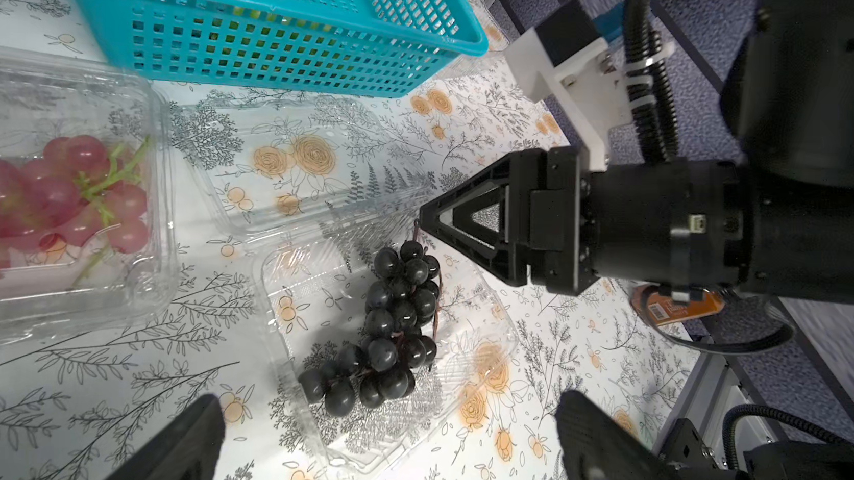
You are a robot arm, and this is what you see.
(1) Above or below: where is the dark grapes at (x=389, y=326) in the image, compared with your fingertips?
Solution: above
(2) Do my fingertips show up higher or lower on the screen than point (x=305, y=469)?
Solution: higher
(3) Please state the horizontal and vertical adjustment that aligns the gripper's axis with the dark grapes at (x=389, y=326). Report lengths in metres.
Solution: right: 0.003 m, down: 0.083 m
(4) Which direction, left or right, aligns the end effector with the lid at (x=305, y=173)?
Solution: left
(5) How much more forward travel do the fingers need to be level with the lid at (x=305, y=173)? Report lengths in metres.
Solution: 0.218 m
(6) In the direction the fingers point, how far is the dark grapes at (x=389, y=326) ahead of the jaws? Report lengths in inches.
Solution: 4.5 in
